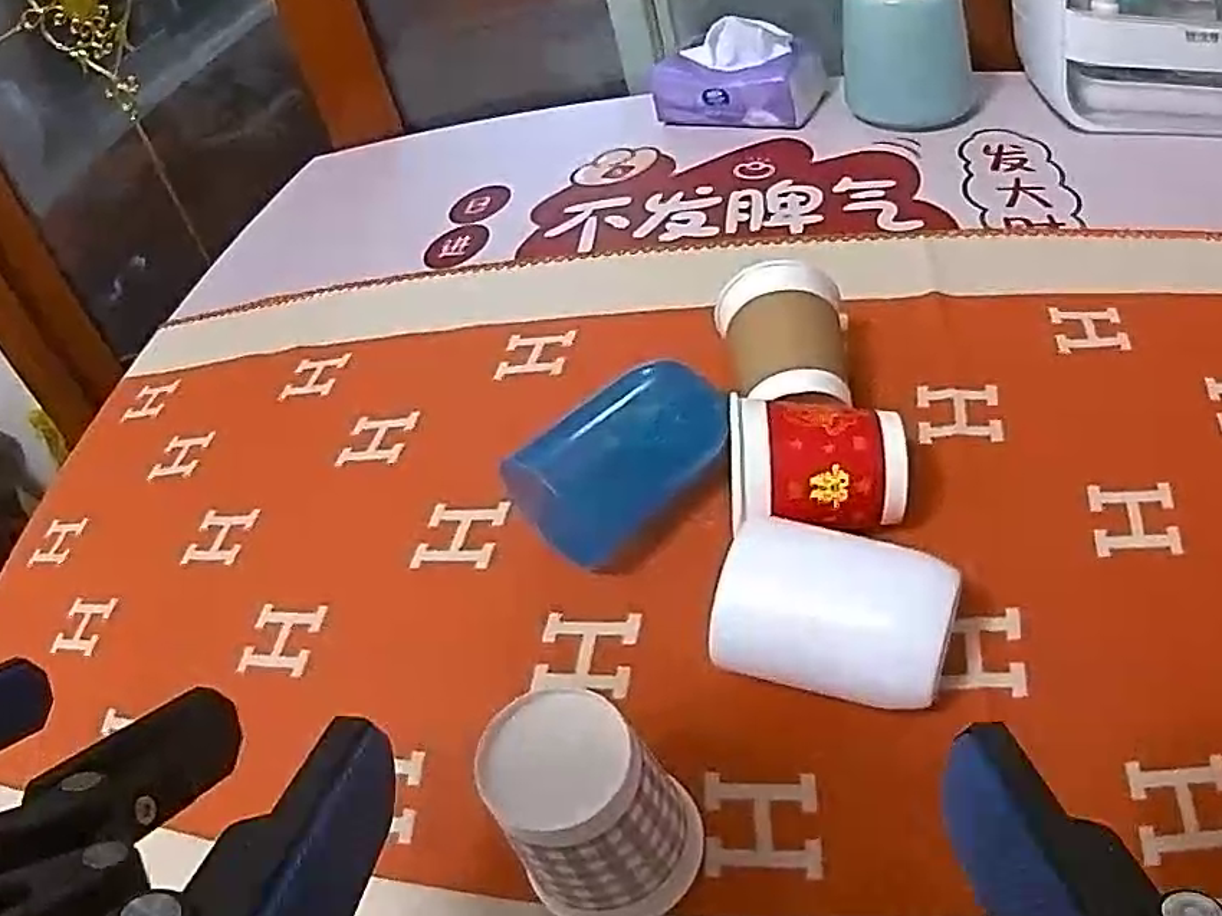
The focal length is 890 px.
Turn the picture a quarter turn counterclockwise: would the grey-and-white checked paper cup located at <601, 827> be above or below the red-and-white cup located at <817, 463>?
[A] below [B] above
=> A
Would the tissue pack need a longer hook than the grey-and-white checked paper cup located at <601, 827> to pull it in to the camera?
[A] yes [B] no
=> A
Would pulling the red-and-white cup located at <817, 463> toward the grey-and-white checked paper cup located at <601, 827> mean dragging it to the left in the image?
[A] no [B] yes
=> B
